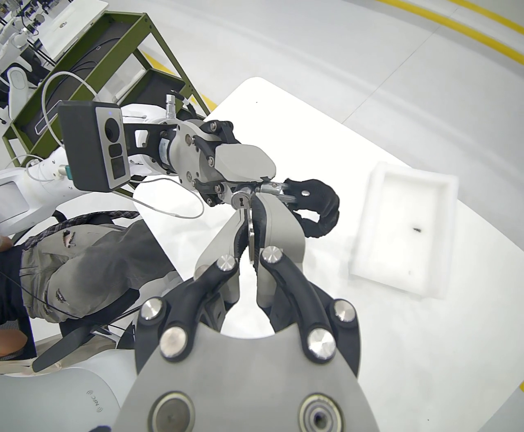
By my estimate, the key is 10.7 cm from the camera.
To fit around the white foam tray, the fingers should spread 17.4 cm.
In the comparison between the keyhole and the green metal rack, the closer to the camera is the keyhole.
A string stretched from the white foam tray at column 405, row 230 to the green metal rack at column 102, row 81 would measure 104.0 cm.
